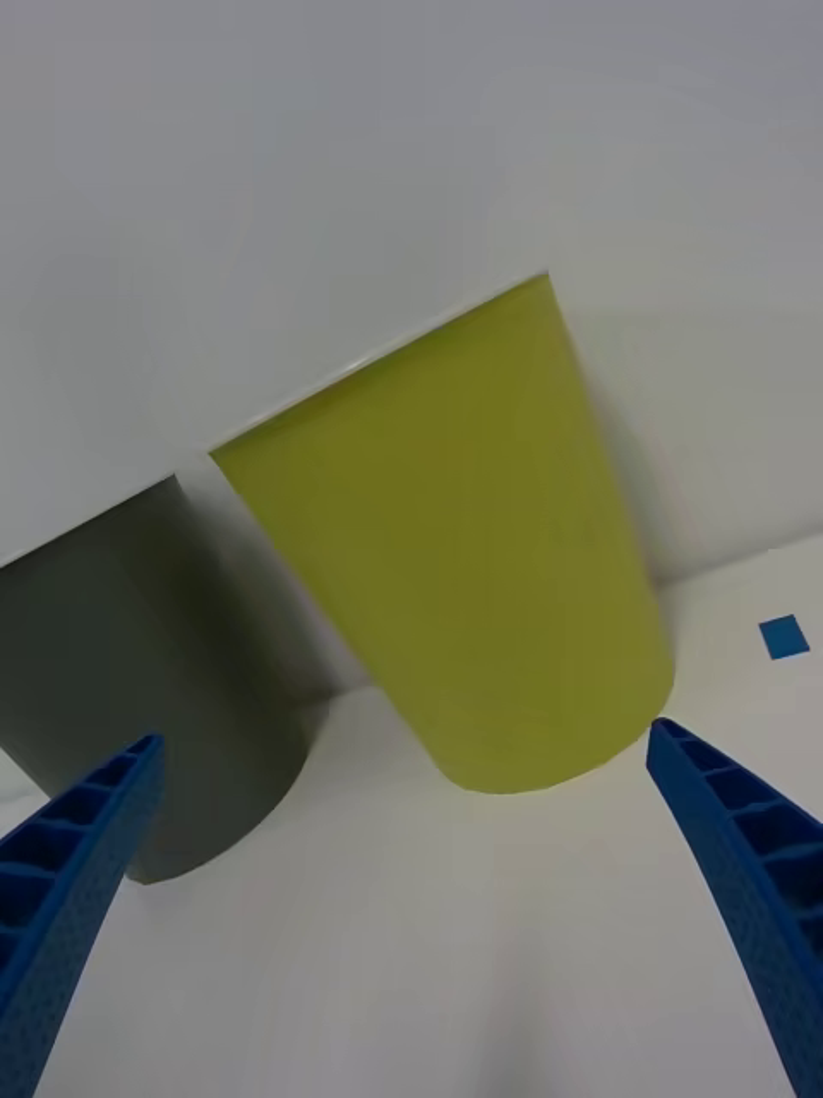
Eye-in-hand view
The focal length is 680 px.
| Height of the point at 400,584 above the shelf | 14 cm |
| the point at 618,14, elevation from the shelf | 33 cm |
